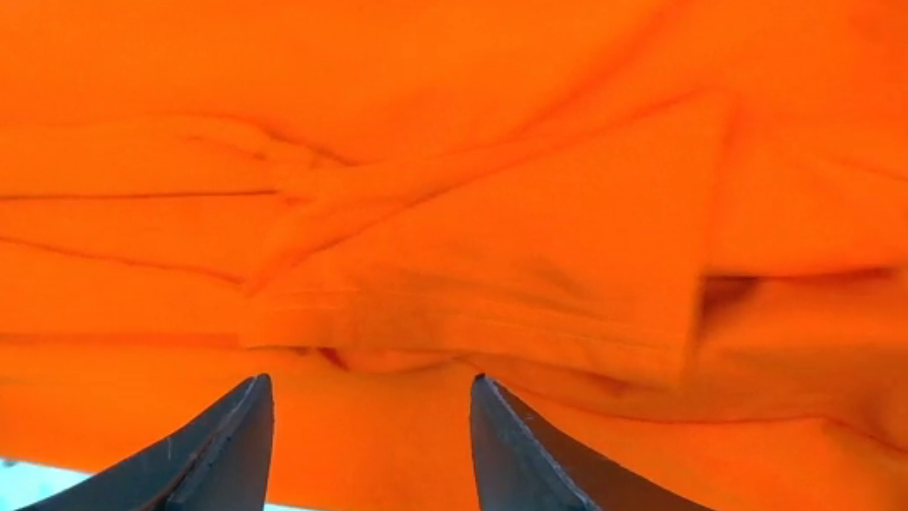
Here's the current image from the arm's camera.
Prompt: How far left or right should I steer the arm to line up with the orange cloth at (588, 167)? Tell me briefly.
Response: Something like 7 centimetres right.

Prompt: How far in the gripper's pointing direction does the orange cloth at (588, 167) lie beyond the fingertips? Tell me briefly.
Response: Looks like 9 centimetres.

